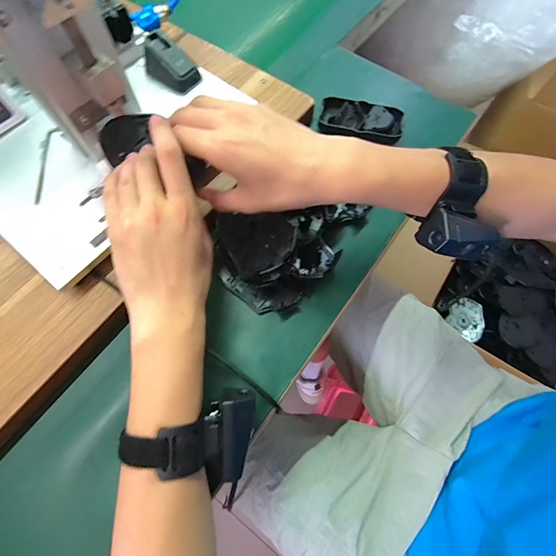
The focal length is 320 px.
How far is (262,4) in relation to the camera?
3.097 ft

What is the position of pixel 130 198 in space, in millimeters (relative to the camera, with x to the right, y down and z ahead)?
(-114, -61, 251)

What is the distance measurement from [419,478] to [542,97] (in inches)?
46.71

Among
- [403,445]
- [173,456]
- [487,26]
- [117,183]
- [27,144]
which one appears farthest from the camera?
[487,26]

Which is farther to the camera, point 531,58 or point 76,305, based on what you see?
point 531,58

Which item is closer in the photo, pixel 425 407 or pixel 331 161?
pixel 331 161

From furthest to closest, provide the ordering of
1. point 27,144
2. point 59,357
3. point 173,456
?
point 27,144 → point 59,357 → point 173,456

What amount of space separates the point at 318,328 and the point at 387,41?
107.0cm

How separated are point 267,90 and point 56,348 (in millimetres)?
391

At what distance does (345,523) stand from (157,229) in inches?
15.84

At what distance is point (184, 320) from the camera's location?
25.4cm

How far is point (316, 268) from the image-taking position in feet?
1.16

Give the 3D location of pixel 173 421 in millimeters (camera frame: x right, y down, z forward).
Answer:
(-77, 106, 239)

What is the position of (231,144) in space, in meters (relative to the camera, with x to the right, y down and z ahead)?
(-0.034, -0.099, 0.240)

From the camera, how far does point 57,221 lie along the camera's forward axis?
33.5 centimetres

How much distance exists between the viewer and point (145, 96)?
1.328 ft

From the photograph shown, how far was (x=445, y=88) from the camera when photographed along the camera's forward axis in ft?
3.56

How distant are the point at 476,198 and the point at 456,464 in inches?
13.29

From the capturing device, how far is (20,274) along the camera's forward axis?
341 mm

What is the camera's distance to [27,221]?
13.01 inches

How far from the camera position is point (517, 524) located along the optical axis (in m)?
0.29

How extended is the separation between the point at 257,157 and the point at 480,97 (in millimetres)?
1209

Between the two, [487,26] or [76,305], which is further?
[487,26]
